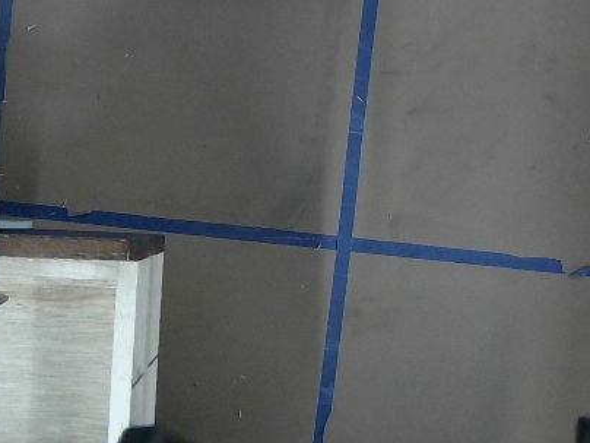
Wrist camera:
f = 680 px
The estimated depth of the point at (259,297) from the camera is 47.2 centimeters.
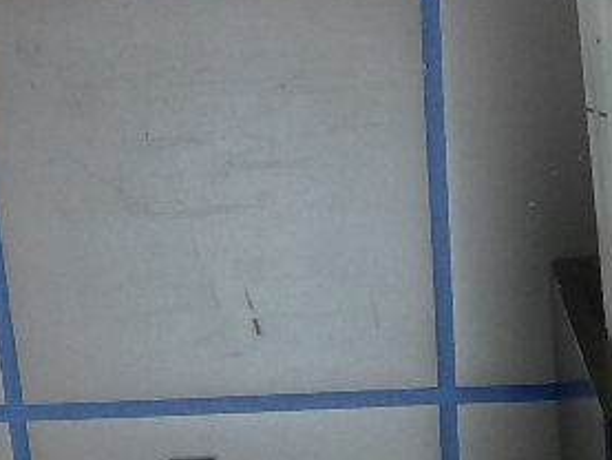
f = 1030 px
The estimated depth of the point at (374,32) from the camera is 52.5 centimeters.
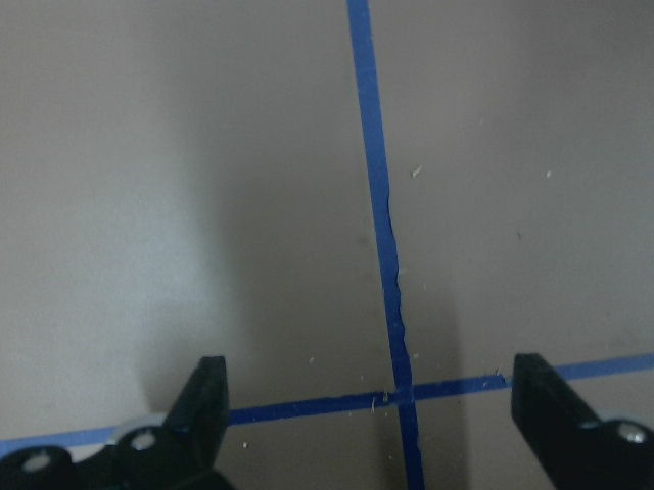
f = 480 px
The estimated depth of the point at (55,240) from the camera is 24.7 centimeters.
